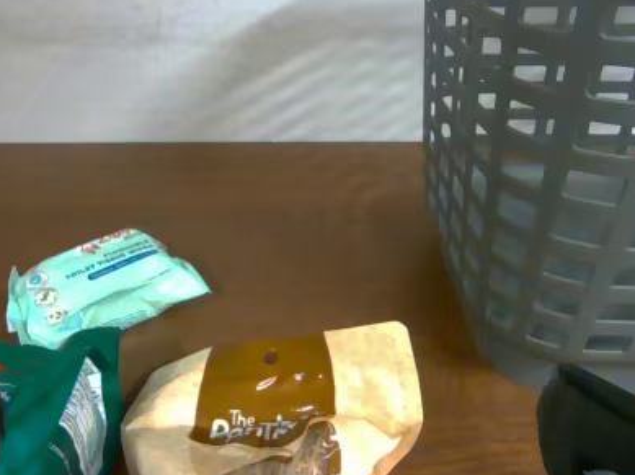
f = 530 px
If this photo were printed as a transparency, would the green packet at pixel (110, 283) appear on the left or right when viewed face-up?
Left
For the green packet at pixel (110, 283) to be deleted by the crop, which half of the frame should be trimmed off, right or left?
Left
